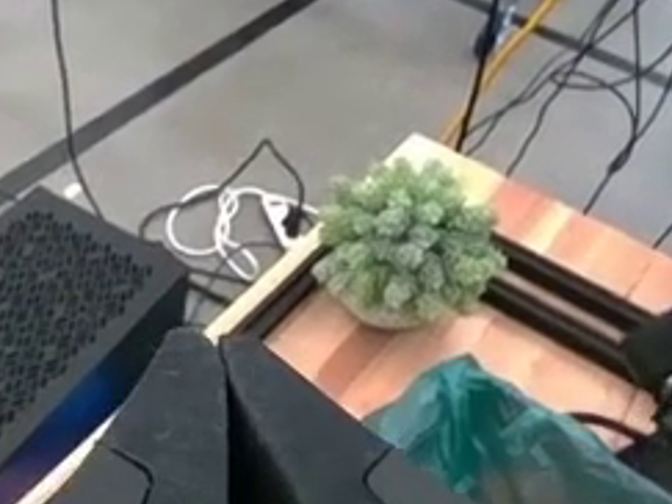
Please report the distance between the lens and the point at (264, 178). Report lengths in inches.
~85 in.
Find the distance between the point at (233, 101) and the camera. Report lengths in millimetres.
~2354 mm.
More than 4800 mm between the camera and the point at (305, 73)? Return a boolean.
False
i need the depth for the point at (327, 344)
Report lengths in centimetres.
~79 cm.
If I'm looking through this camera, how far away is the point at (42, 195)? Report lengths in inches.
~45 in.
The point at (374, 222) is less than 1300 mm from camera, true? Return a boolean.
True
